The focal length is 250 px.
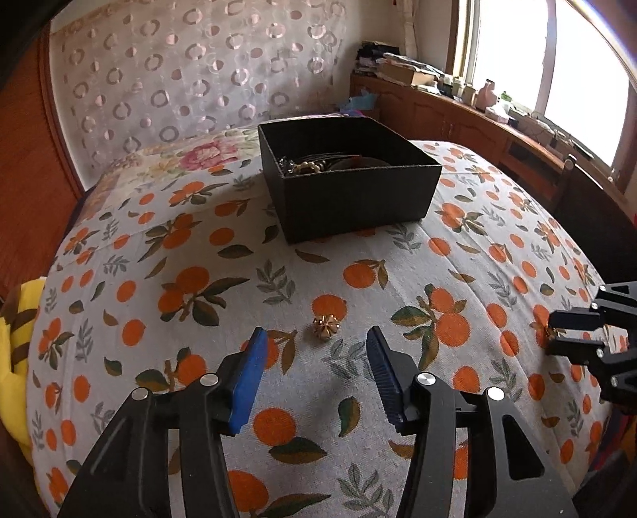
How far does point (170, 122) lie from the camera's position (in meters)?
1.375

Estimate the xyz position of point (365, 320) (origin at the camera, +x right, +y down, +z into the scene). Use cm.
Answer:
(2.8, 2.9, 14.3)

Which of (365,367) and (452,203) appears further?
(452,203)

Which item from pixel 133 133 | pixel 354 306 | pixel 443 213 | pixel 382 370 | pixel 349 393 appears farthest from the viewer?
pixel 133 133

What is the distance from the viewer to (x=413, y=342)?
0.134m

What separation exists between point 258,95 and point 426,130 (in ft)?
4.276

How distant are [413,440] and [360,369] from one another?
51 millimetres

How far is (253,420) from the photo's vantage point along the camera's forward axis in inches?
4.11

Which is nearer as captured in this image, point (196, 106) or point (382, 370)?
point (382, 370)

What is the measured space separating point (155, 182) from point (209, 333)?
37.17 inches

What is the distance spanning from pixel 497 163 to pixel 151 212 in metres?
1.438

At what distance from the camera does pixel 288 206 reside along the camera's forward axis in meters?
0.153

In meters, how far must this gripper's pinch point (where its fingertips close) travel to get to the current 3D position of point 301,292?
0.035

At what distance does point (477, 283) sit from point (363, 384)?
0.121 m

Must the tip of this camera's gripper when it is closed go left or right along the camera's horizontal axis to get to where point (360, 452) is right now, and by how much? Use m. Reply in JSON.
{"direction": "right", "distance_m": 0.021}

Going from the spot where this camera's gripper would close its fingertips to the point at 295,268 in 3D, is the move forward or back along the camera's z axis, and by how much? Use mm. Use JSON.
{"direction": "forward", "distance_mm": 37}

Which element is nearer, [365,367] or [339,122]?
[365,367]

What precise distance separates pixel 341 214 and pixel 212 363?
0.425ft

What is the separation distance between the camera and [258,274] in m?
0.163

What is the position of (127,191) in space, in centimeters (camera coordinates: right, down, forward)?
(-73.7, -30.8, 69.7)

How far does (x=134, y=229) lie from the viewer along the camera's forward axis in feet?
0.640

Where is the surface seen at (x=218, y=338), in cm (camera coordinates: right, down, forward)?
(-5.9, 4.0, 13.2)

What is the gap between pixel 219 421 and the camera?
0.061 meters

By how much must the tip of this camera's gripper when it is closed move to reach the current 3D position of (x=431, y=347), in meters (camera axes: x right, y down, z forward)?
(0.068, 0.011, 0.001)

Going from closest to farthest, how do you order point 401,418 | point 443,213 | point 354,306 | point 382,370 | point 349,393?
1. point 401,418
2. point 382,370
3. point 349,393
4. point 354,306
5. point 443,213

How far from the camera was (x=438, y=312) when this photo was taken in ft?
0.481

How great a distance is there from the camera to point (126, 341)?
0.406ft
